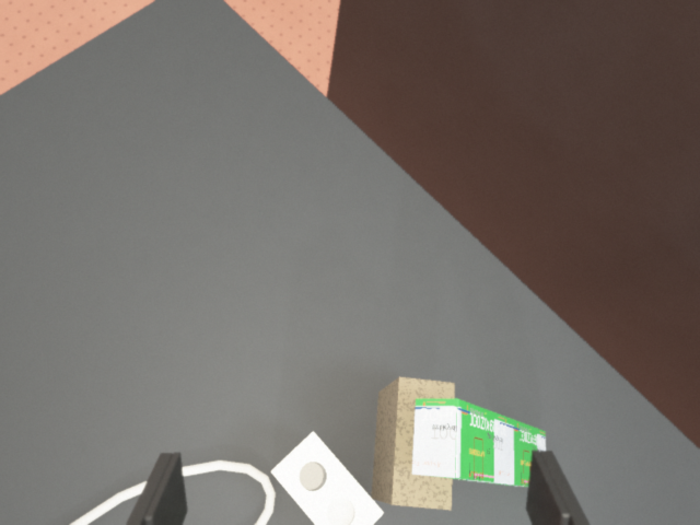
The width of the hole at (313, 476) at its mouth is 0.7 inches.
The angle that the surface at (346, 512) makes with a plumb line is 90°.
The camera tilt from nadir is 21°.
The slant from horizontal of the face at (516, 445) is 49°.
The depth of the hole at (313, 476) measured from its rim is 1.3 inches.
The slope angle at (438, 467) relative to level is 41°.
